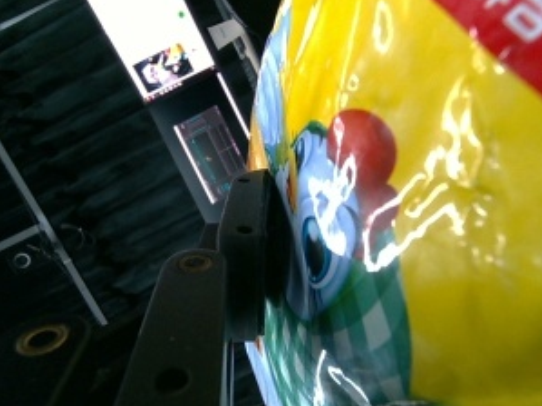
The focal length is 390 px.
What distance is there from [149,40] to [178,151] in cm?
48.1

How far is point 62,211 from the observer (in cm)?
206.1

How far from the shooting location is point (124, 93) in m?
2.028

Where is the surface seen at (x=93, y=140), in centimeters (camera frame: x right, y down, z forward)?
(-91.1, -32.3, 204.9)

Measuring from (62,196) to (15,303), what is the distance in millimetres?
582

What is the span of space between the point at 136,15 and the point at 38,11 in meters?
0.690

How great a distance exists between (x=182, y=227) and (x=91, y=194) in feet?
1.622

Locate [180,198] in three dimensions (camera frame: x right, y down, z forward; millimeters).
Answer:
(-471, -24, 2079)

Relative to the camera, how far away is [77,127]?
204.4 centimetres

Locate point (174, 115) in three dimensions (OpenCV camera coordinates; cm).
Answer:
(-41.7, -38.5, 173.3)

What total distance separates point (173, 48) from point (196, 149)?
1.439ft

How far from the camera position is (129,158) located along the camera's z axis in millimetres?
2058

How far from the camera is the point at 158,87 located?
1719mm

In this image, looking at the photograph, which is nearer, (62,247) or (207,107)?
(207,107)

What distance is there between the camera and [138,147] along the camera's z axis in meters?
2.053

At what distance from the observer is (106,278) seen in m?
2.088

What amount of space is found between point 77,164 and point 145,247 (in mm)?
555

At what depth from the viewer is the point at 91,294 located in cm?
206.8

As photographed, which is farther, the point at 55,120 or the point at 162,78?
the point at 55,120

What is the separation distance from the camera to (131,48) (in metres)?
1.704

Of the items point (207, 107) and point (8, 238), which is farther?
point (8, 238)
